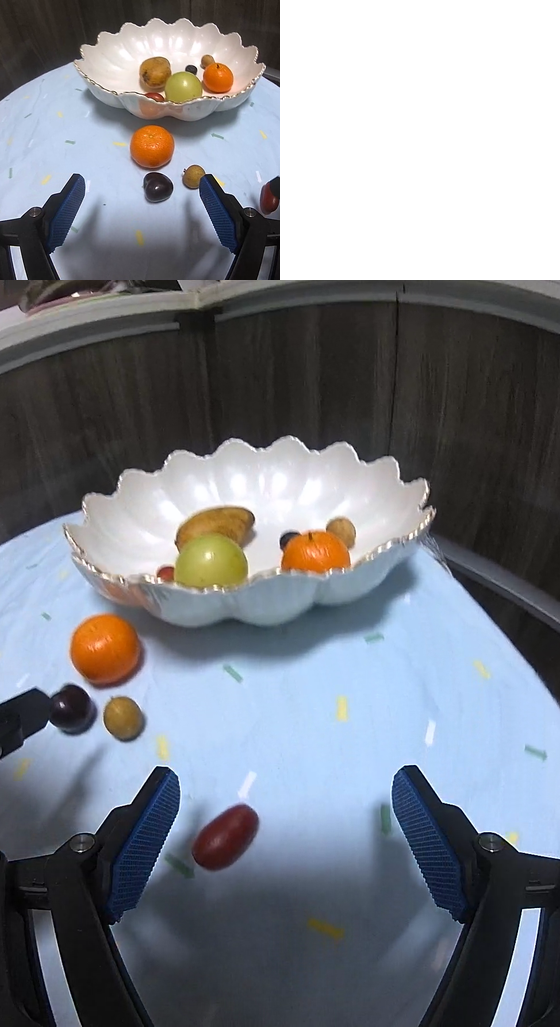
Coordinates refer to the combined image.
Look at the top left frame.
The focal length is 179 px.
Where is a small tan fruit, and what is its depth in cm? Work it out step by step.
Pixel: (193, 176)
Edges: (186, 187), (198, 165)
Size in the image = √((198 − 186)² + (187 − 165)²) = 25 px
Actual size ≈ 2.4 cm
Depth = focal length × actual size / size in the image = 179 × 2.4 / 25 = 17.2 cm
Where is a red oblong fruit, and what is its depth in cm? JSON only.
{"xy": [268, 199], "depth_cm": 13.0}
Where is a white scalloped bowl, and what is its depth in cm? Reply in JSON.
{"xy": [114, 62], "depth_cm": 31.2}
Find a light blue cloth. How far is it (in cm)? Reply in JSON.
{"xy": [42, 149], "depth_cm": 21.4}
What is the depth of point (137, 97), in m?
0.157
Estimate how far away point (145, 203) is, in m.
0.162
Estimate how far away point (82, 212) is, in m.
0.158
